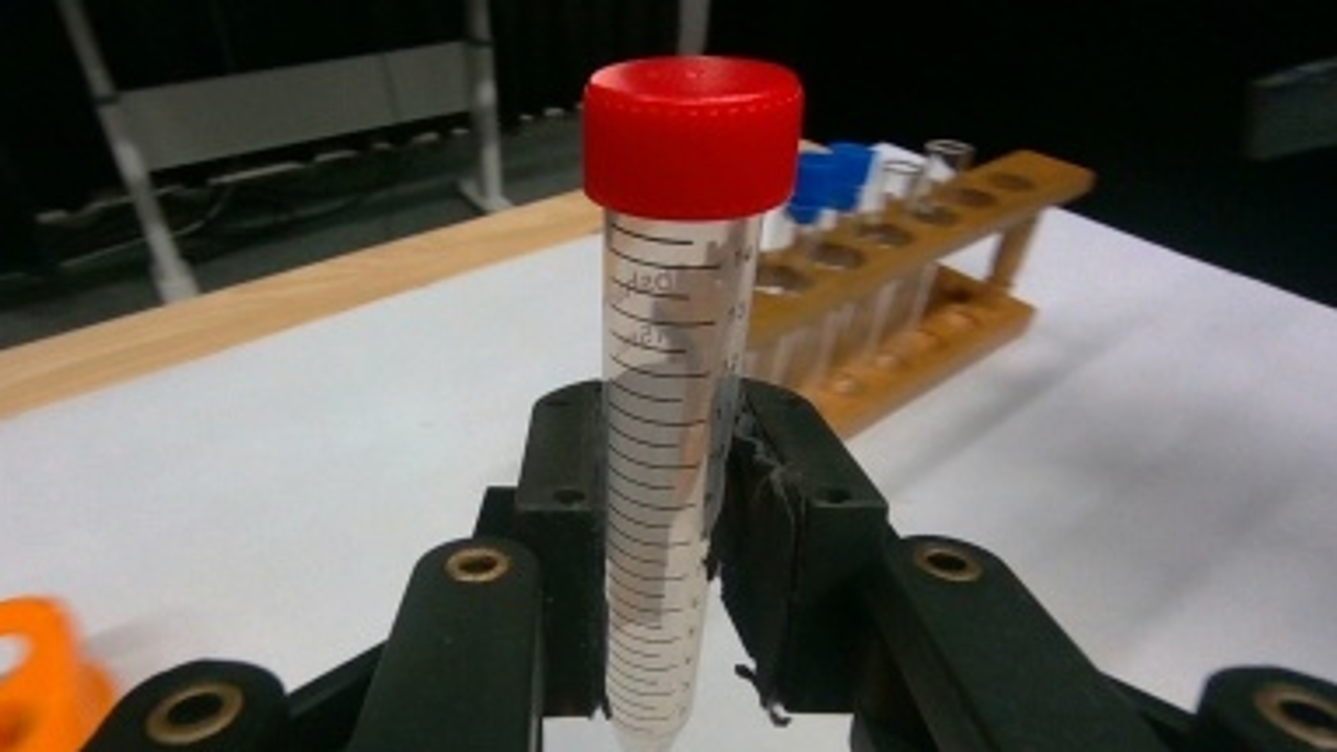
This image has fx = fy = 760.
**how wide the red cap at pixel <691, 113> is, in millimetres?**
18 mm

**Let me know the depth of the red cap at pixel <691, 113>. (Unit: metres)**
0.059 m

